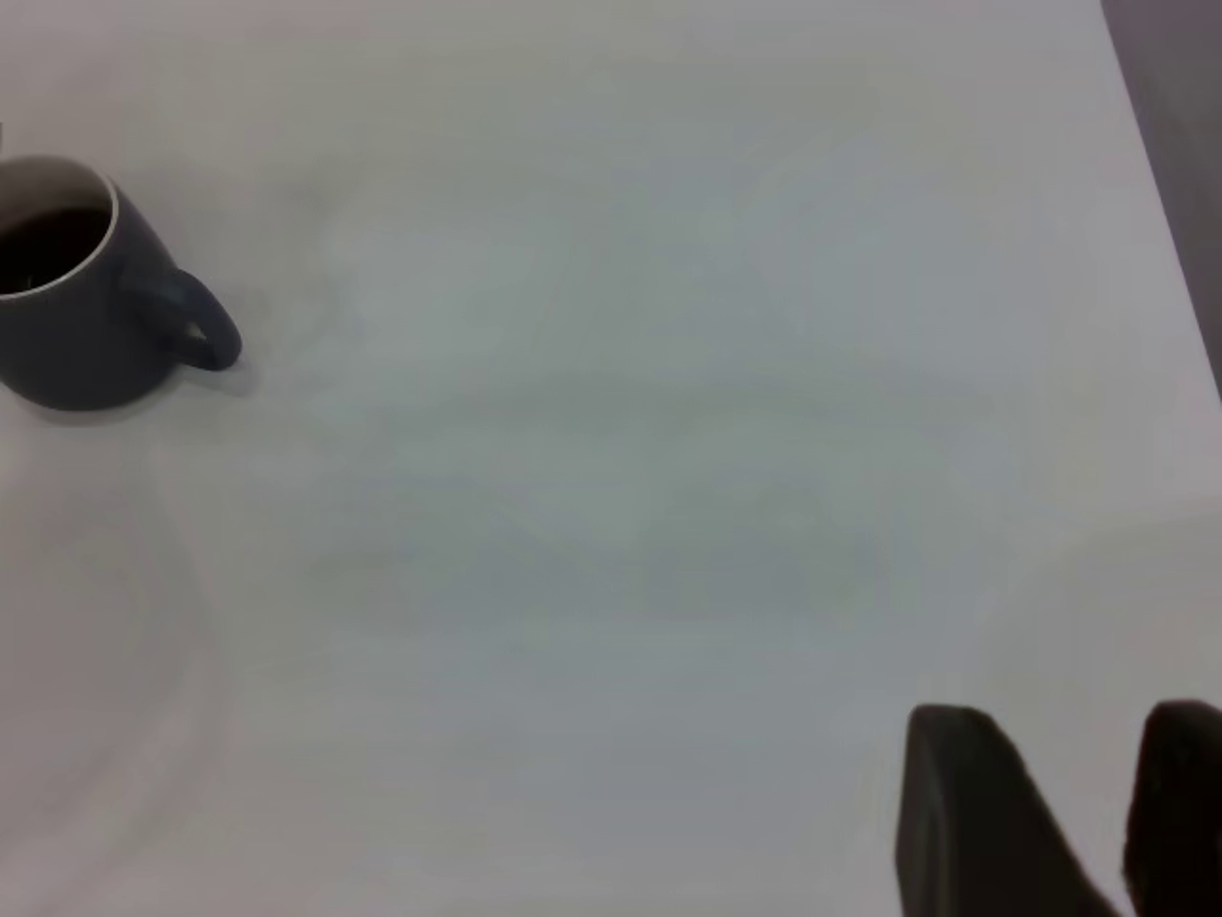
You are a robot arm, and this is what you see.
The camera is 0.472 m above the tabletop.
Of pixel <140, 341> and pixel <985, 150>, pixel <140, 341> is higher.
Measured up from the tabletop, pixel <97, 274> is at 0.071 m.
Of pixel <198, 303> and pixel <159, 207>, pixel <159, 207> is lower.
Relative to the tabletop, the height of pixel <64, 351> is 0.039 m.
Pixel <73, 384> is 0.016 m above the tabletop.
